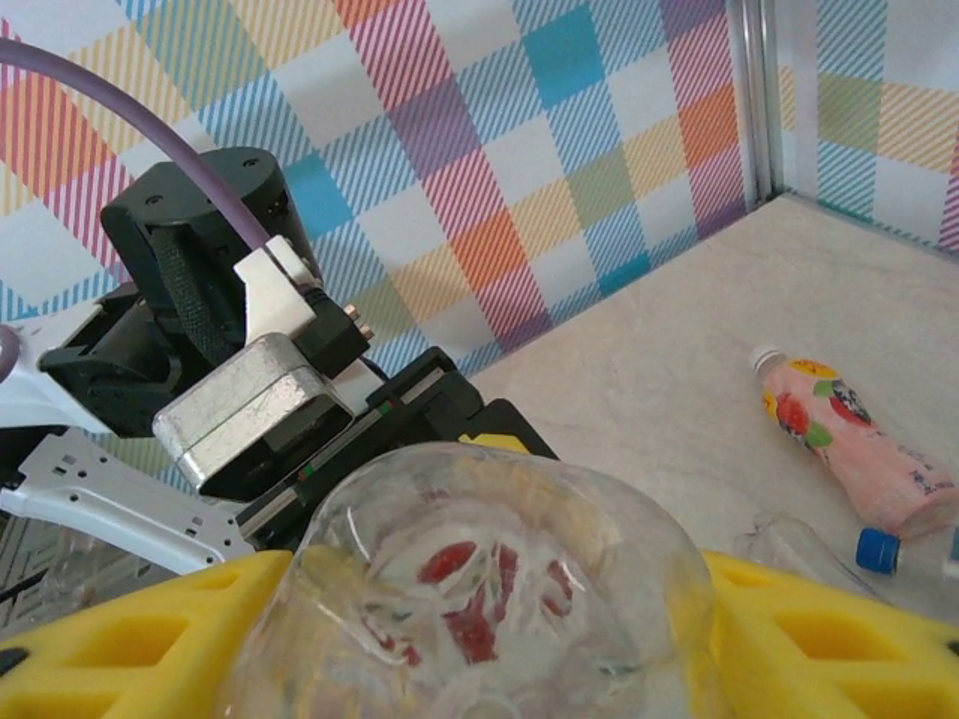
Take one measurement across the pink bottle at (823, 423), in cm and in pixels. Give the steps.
Physical span: about 20.5 cm
Edges: (751, 358), (939, 528)
Apparent span = sqrt((939 - 751)^2 + (528 - 358)^2) = 253 px
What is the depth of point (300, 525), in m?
0.21
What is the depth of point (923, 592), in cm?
42.8
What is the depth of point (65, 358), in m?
0.28
